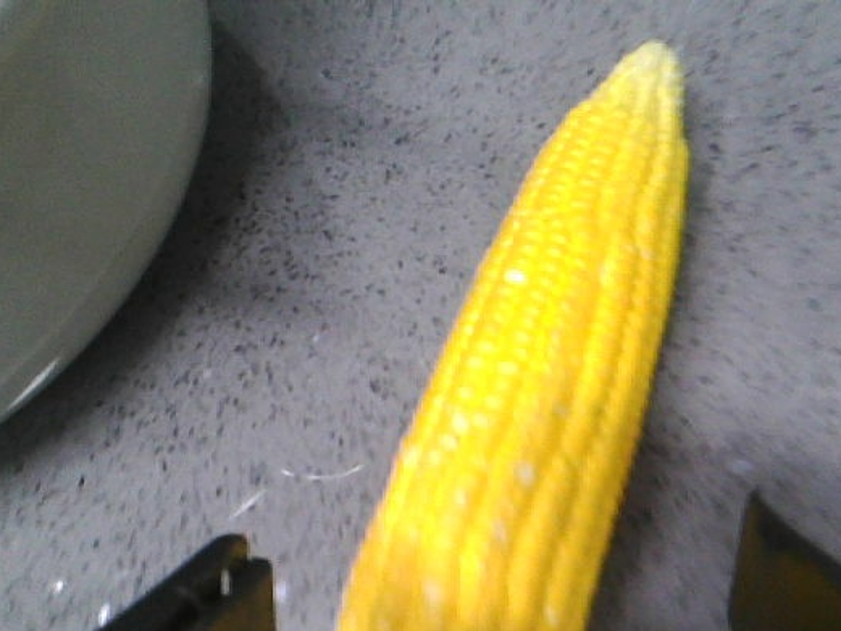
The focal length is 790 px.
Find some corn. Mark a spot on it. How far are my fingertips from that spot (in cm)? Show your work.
Where the fingertips would meet: pixel (502, 586), depth ~ 11.7 cm
Corn: pixel (472, 588), depth ~ 15.2 cm
Forward = object depth - fingertip depth = 15.2 - 11.7 = 3.5 cm
Right of the fingertips ~ -0.5 cm
Down from the fingertips ~ 1.0 cm
Straight-line distance = sqrt(forward**2 + right**2 + down**2) = sqrt(3.5**2 + (-0.5)**2 + 1.0**2) = 3.7 cm
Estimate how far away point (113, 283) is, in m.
0.205
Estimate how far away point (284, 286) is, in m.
0.234
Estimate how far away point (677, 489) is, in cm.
20.1
